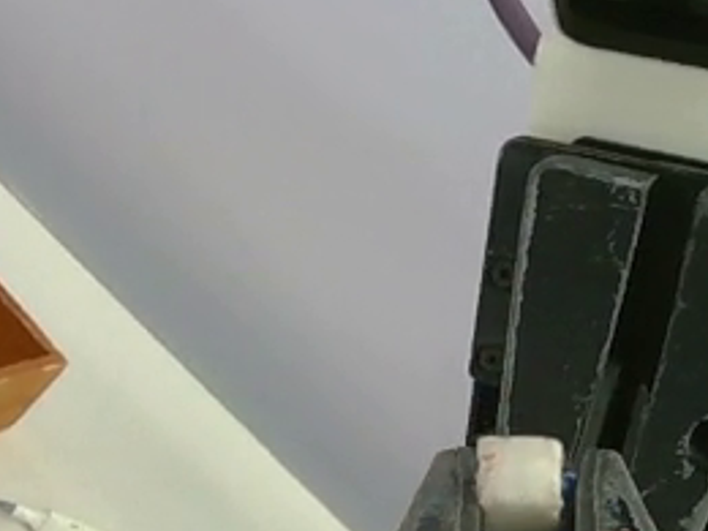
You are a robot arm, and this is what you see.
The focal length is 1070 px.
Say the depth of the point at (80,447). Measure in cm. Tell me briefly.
The estimated depth of the point at (80,447) from the camera is 54.3cm.
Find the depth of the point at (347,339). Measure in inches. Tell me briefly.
The estimated depth of the point at (347,339) from the camera is 27.8in.
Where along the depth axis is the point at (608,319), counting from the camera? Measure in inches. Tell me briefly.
The point at (608,319) has a depth from the camera of 7.1in.
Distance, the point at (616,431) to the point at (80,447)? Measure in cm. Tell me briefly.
The distance separating the point at (616,431) and the point at (80,447) is roughly 40.5cm.
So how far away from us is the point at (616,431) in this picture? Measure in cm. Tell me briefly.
The camera is separated from the point at (616,431) by 18.4cm.
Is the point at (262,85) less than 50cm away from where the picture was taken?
No.
